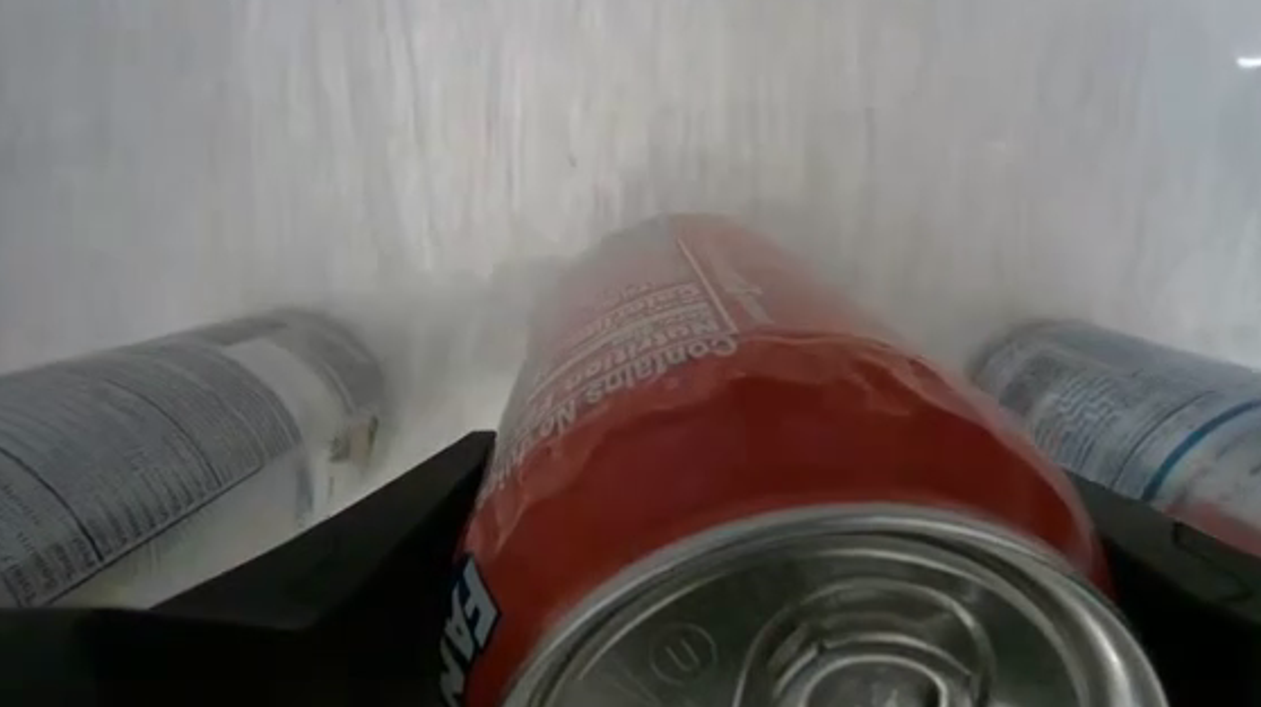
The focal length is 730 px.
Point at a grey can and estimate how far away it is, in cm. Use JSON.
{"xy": [835, 620], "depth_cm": 6.4}
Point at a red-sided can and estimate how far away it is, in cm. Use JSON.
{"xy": [751, 466], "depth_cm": 6.3}
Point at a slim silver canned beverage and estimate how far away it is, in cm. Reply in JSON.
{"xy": [127, 450], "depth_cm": 10.9}
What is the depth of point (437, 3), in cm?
17.3
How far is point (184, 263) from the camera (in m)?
0.18
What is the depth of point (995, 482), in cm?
6.5
